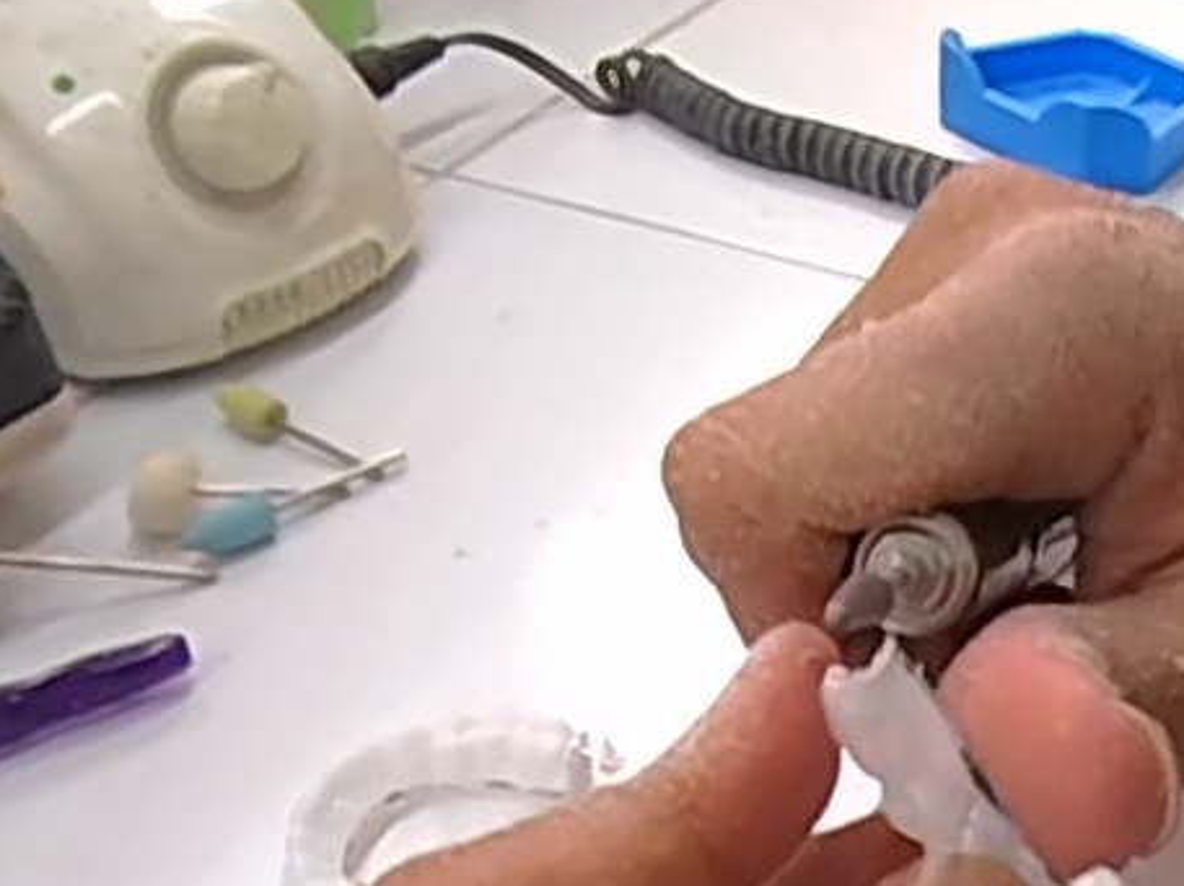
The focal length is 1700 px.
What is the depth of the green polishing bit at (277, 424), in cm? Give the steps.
Opposite edges: (215, 401), (365, 458)
Physical size: about 3.6 cm
Apparent size = sqrt((365 - 215)^2 + (458 - 401)^2) = 160 px
Distance = focal length * physical size / apparent size = 1700 * 3.6 / 160 = 38.2 cm
